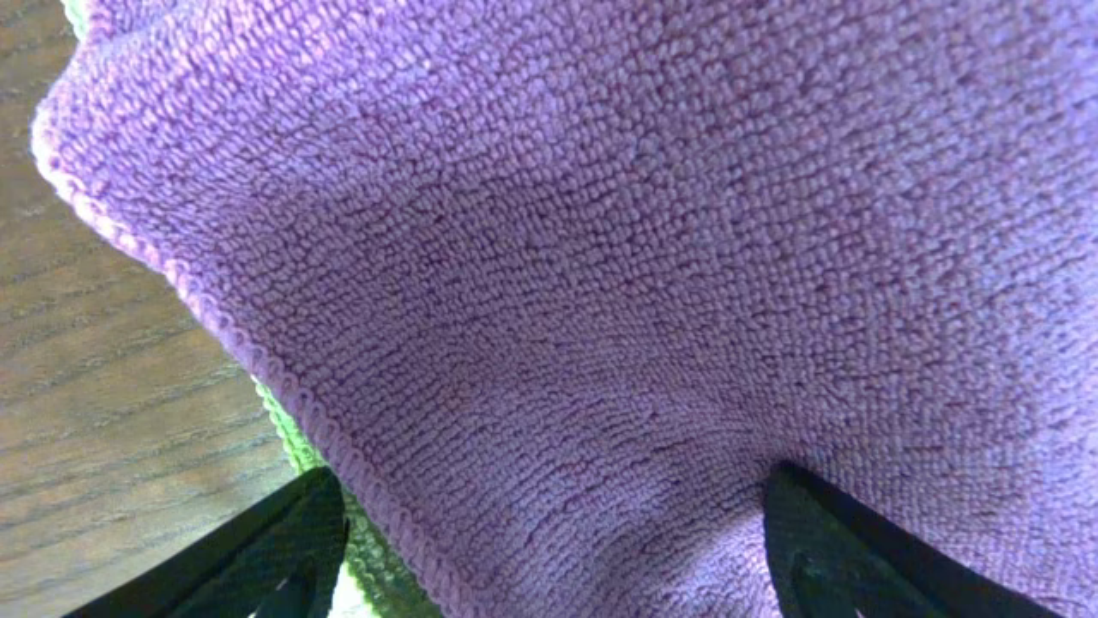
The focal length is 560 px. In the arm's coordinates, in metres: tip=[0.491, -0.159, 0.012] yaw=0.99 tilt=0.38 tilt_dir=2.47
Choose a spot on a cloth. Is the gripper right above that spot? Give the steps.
Cloth: at (615, 249)
Where the gripper would land: (542, 511)
Offset right in the picture: about 0.008 m
Offset up in the picture: about 0.043 m
Picture right, in the arm's axes = (cos(yaw), sin(yaw)) = (cos(0.99), sin(0.99)) = (0.549, 0.836)
Picture up, in the arm's axes = (-sin(yaw), cos(yaw)) = (-0.836, 0.549)
Move = offset right * picture right + offset up * picture up = 0.008 * (0.549, 0.836) + 0.043 * (-0.836, 0.549) = (-0.032, 0.030) m
New position = tip + move = (0.491, -0.159) + (-0.032, 0.030) = (0.459, -0.129) m
Length of the move = sqrt((-0.032)^2 + 0.030^2) = 0.044 m
Lined up (within 0.02 m)? 0.044 >= 0.02, so no
